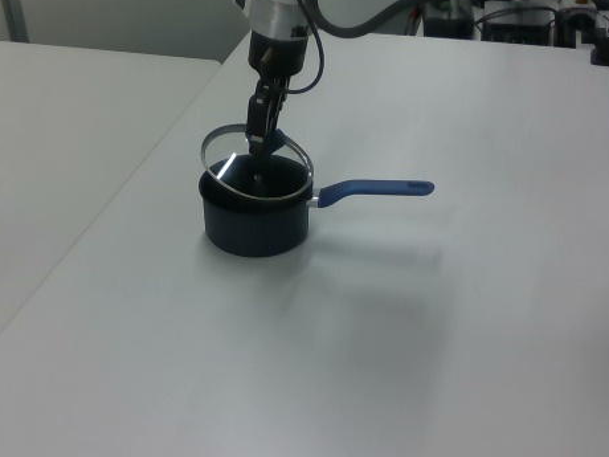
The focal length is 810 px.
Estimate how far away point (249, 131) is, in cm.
108.5
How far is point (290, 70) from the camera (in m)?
1.049
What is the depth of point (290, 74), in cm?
105.3
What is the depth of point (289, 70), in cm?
104.8
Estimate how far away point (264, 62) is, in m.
1.044
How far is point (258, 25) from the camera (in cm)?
101.4
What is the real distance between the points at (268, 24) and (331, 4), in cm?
14.4
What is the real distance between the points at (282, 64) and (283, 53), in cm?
1.5
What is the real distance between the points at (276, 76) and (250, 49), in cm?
4.9
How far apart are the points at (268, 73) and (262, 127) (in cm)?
7.1
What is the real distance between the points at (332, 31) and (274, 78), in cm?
15.4
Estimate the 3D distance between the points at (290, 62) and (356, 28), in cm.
16.2
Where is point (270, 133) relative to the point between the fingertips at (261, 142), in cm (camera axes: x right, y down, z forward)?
1.5, -1.6, 1.9
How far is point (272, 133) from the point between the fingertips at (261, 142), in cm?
2.9
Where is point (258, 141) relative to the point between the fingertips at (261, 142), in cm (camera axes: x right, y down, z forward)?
-0.7, 0.4, -4.9
